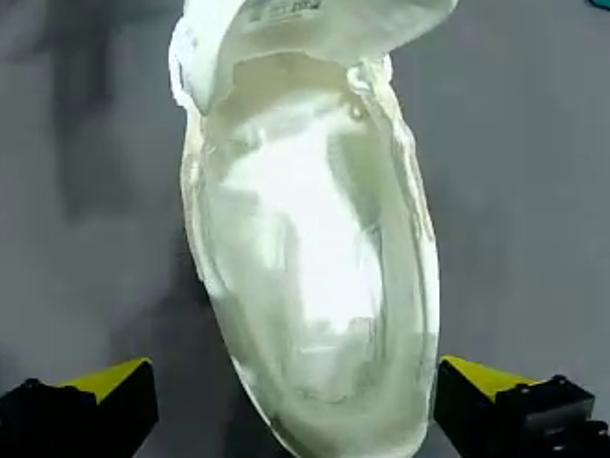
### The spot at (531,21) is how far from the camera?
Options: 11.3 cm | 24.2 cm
24.2 cm

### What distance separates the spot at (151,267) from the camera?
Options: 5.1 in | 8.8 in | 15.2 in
8.8 in

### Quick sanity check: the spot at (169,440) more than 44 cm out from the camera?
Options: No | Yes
No

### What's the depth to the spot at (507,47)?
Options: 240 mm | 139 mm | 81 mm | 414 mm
240 mm

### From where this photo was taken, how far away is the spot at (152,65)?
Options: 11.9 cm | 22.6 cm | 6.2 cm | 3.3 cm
22.6 cm

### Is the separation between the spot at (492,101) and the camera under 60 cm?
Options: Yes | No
Yes

